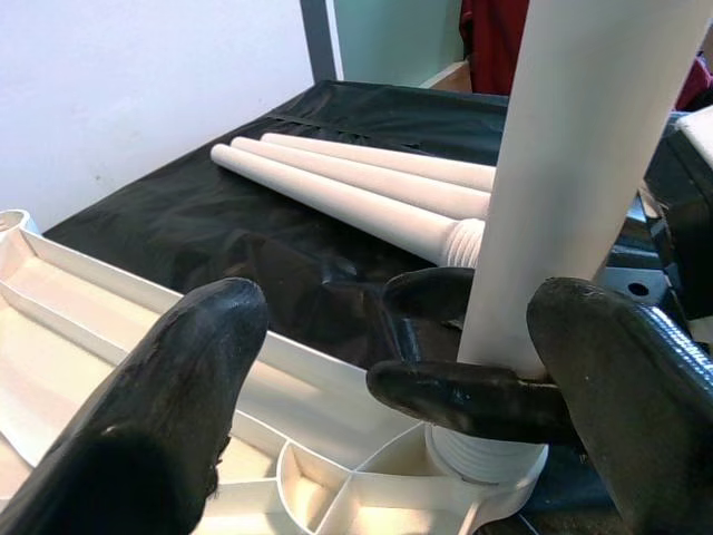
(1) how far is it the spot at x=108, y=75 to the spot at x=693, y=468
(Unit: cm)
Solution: About 62.1 centimeters
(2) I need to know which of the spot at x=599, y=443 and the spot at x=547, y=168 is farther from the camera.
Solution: The spot at x=547, y=168
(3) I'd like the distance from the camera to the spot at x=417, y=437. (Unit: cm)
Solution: About 19.6 centimeters
